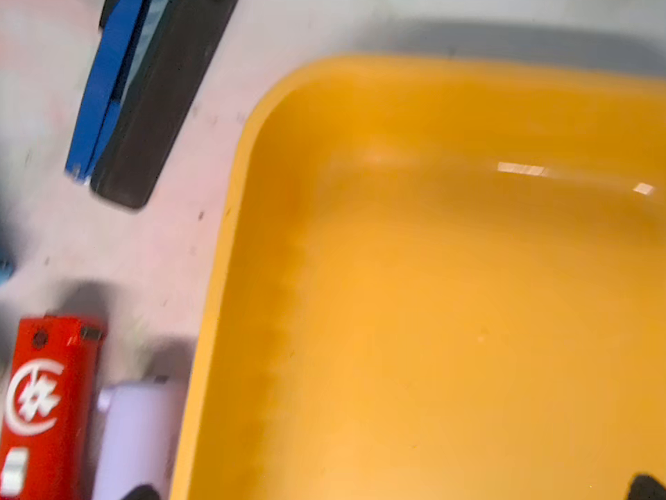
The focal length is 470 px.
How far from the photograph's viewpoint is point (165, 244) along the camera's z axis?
0.295 meters

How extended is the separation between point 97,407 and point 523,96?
0.918ft

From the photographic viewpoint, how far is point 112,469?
0.247 m

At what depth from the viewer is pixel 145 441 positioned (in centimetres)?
24.8

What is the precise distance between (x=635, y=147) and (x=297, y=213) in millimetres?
181

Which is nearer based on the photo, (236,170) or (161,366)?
(236,170)

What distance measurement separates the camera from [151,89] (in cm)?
27.6

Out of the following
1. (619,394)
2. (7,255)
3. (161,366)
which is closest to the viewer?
(619,394)

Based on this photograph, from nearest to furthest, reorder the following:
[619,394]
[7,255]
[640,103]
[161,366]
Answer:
1. [640,103]
2. [619,394]
3. [161,366]
4. [7,255]

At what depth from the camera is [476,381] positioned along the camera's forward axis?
0.249 meters

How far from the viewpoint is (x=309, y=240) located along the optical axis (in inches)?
10.67

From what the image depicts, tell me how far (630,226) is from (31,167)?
0.365m

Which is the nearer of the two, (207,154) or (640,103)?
(640,103)

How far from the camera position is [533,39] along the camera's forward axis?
27.4 centimetres

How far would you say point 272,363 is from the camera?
256 millimetres

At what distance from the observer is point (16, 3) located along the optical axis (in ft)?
1.103

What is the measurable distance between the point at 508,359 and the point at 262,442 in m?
0.138

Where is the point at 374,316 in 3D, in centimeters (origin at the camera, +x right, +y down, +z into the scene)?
(2.5, 3.4, 26.2)

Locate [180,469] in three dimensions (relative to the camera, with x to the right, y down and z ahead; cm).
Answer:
(-6.1, 8.4, 20.3)

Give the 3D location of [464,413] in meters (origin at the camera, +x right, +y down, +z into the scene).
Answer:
(0.072, 0.082, 0.248)

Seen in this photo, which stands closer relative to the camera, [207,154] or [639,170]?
[639,170]

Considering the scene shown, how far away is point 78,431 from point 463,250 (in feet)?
0.744

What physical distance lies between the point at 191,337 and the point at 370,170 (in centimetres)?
13.8
